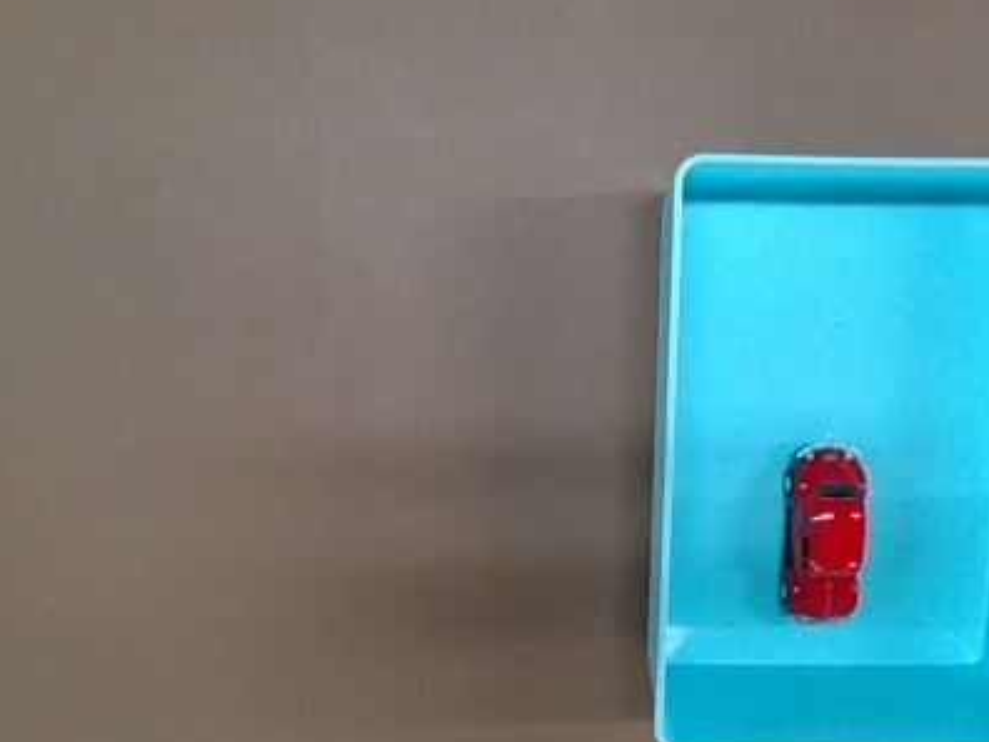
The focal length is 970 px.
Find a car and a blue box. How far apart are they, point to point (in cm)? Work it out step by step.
Car: at (827, 485), depth ≈ 57.2 cm
Blue box: at (927, 313), depth ≈ 59.2 cm
Gap across the image ≈ 12.5 cm
Depth gap = 59.2 − 57.2 = 2.0 cm
Distance = √(gap across the image² + depth gap²) = √(12.5² + 2.0²) = 12.7 cm
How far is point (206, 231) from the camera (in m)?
0.582
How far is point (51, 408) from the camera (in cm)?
59.9
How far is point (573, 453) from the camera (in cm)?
60.7
